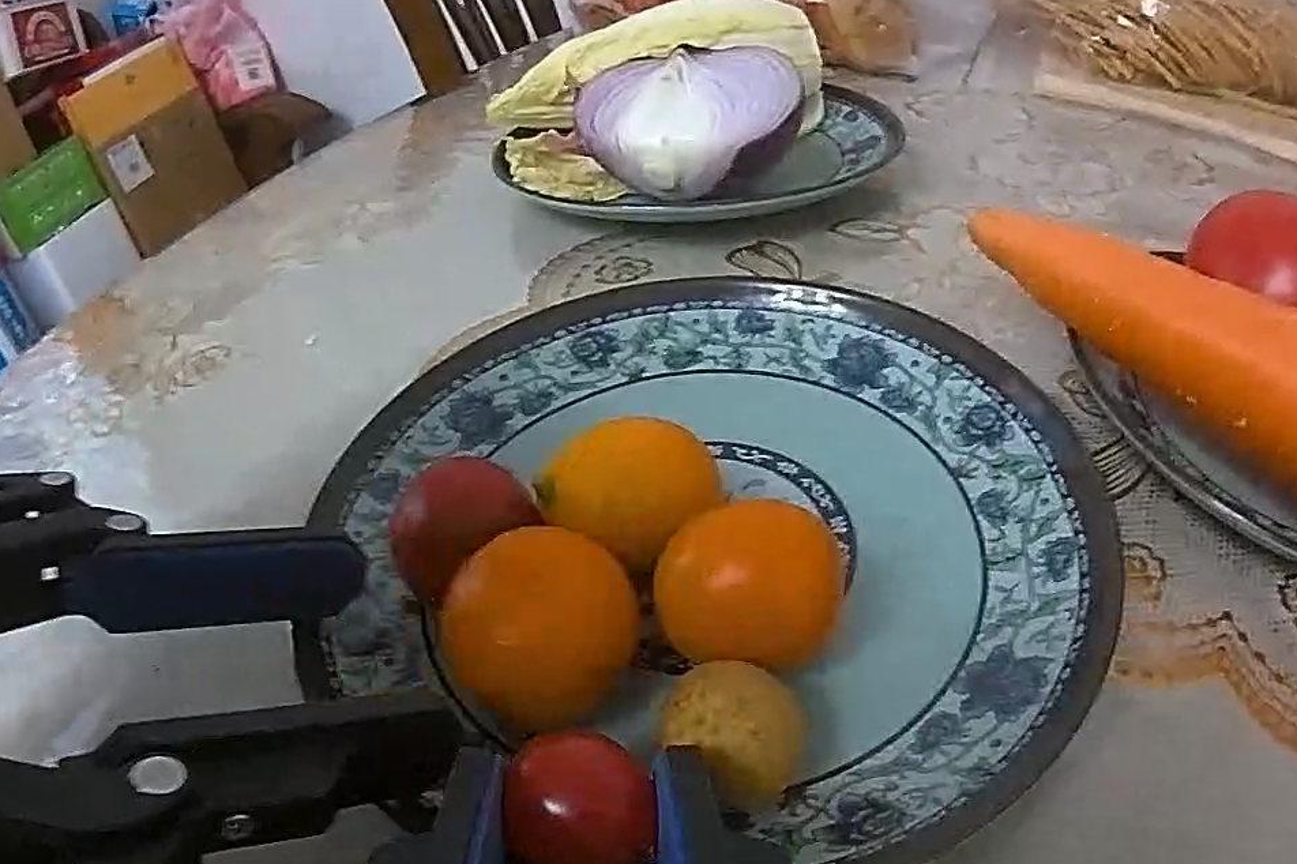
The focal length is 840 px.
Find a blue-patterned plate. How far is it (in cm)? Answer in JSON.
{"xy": [966, 506], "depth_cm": 17.5}
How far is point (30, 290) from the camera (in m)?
1.291
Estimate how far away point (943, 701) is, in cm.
14.3
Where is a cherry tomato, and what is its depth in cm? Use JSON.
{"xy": [581, 812], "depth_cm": 11.5}
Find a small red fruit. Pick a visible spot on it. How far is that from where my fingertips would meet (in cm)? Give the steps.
Where the fingertips would meet: pixel (594, 788), depth ≈ 12.9 cm
Small red fruit: pixel (466, 499), depth ≈ 16.3 cm
Forward = object depth − fingertip depth = 16.3 − 12.9 = 3.4 cm
Right of the fingertips ≈ -2.5 cm
Down from the fingertips ≈ -4.8 cm
Total distance = √(forward² + right² + down²) = √(3.4² + (-2.5)² + (-4.8)²) = 6.4 cm
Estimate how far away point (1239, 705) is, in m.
0.135
